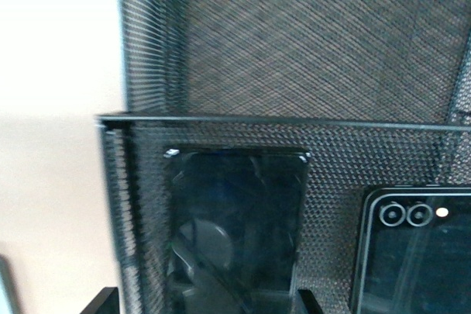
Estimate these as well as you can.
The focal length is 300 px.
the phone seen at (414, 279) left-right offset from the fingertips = right by 11.1 centimeters
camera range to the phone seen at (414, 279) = 16.2 centimeters
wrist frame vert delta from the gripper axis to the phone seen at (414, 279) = up by 1.0 centimeters
